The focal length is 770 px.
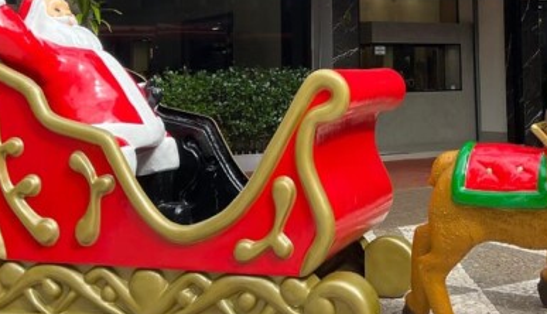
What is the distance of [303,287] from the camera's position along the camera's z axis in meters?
3.25

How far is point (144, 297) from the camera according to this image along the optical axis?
3566 millimetres

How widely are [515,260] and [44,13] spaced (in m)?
3.25

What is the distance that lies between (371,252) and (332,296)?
0.42 metres

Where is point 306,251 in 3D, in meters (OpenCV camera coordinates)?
(0.14, 0.38, 3.19)

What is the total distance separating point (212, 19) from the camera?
11851 mm

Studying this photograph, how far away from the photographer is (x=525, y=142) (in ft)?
42.0

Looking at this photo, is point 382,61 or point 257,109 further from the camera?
point 382,61

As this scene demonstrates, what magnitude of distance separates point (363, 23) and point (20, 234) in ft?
33.4

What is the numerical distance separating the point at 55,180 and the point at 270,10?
8.70m

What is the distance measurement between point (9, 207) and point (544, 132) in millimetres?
2449

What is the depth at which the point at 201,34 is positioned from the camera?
38.5ft

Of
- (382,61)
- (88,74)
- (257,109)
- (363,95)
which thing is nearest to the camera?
(363,95)

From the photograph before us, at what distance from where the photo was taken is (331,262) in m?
3.66

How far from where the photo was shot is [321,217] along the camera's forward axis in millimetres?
3119

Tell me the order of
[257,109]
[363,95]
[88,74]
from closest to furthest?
[363,95]
[88,74]
[257,109]

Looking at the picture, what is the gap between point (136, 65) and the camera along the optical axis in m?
11.6

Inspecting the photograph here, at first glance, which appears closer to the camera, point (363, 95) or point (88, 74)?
point (363, 95)

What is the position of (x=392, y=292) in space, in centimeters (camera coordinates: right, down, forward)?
(54, 62, 351)

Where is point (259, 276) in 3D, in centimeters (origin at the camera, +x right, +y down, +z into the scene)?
(-6, 51, 334)

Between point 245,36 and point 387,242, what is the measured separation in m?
8.82

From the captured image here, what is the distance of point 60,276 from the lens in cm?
371

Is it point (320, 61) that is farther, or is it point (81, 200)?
point (320, 61)
